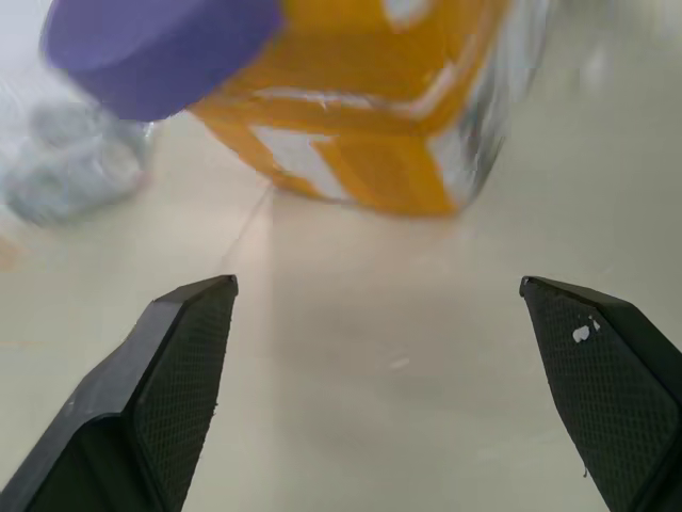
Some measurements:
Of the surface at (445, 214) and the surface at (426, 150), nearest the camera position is the surface at (426, 150).
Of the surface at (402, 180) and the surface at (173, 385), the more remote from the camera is the surface at (402, 180).
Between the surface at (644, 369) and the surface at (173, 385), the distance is 7cm.
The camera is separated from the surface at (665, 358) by 6cm.
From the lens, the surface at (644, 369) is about 6cm away.
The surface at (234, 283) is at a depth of 10cm.
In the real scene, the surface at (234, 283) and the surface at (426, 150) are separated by 10cm, point to point.
